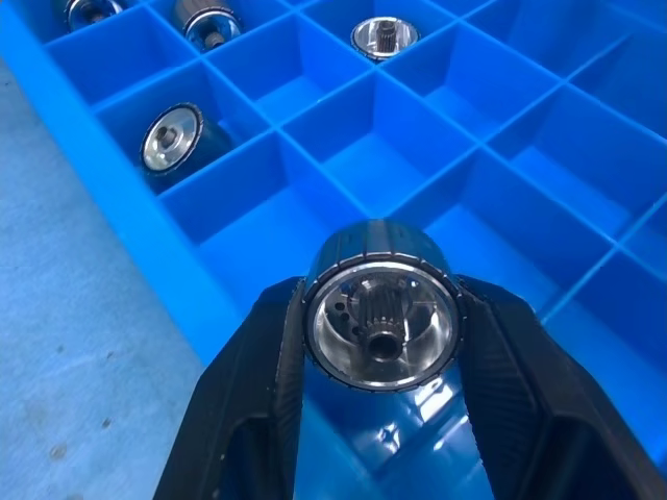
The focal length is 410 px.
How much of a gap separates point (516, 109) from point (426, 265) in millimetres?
140

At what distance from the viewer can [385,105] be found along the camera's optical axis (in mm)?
181

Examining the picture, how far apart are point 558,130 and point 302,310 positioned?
15.2 cm

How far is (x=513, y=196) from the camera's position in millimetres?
149

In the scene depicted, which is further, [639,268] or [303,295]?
[639,268]

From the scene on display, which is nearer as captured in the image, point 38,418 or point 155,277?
point 155,277

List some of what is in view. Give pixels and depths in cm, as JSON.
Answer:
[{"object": "metal rollers", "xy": [383, 319], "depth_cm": 8.3}]

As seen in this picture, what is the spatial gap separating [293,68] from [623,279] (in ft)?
0.579

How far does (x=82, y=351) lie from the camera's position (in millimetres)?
155

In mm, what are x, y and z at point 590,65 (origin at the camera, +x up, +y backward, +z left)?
(79, -169, -108)

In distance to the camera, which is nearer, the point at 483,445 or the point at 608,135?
the point at 483,445

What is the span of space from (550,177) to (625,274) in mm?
66

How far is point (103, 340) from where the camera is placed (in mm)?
157

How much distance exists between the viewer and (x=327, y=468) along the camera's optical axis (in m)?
0.095

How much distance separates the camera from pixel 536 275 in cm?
15.6

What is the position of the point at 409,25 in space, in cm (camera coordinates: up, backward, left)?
(11.3, -20.2, -3.8)

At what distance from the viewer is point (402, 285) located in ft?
0.284

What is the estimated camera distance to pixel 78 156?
0.439ft
